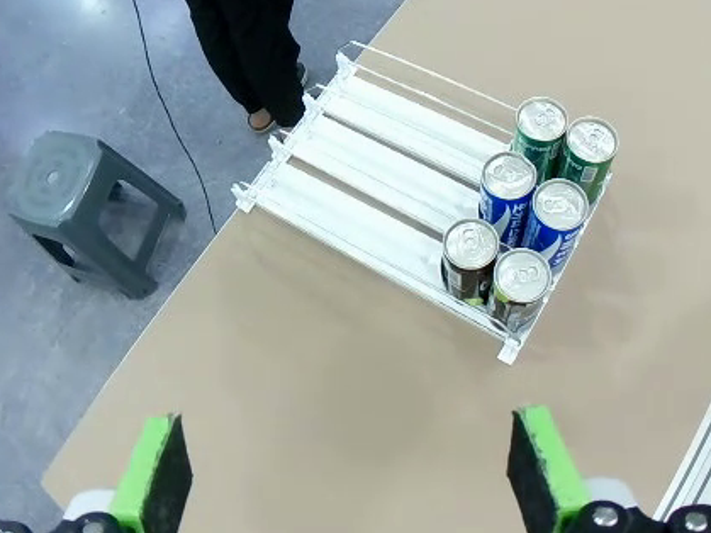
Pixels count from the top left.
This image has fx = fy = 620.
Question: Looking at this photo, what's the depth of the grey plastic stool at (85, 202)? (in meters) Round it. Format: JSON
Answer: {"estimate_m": 1.40}

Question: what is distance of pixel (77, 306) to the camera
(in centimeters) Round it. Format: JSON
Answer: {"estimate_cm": 174}

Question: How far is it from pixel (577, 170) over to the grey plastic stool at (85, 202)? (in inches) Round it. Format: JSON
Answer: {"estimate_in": 48}

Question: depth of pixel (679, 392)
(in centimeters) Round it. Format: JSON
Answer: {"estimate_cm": 59}

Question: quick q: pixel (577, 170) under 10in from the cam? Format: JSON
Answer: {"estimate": false}

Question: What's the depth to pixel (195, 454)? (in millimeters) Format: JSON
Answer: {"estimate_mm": 647}

